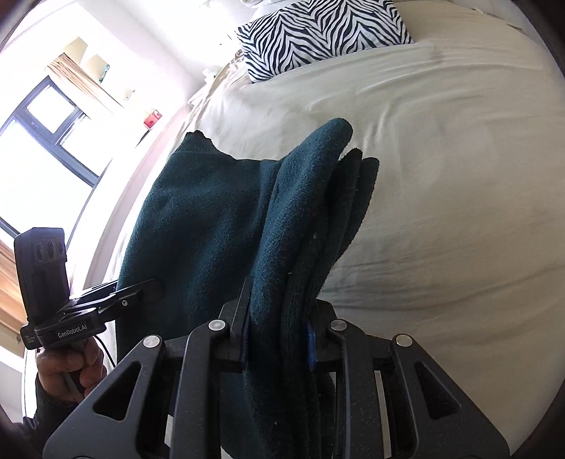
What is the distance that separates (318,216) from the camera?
11.0 cm

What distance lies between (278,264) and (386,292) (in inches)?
5.58

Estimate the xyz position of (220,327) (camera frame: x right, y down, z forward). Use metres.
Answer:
(-0.024, 0.042, 0.082)

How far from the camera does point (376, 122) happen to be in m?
0.295

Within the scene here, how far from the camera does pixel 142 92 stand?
1563 millimetres

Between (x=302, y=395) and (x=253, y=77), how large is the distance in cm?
88.6

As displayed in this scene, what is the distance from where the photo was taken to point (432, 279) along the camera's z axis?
0.164 m

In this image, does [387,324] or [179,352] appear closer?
[179,352]

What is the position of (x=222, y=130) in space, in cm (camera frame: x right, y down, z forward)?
(-15.7, -27.5, 57.8)

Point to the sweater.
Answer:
(197,219)

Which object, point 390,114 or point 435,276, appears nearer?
point 435,276

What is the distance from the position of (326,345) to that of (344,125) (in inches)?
4.54

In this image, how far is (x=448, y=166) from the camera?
0.201 metres

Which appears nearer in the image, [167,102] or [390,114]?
[390,114]

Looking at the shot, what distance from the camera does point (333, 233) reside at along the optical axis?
0.358ft

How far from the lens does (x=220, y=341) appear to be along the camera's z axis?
7.8 cm

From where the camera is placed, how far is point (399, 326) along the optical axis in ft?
0.530

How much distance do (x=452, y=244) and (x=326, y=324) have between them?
174 millimetres
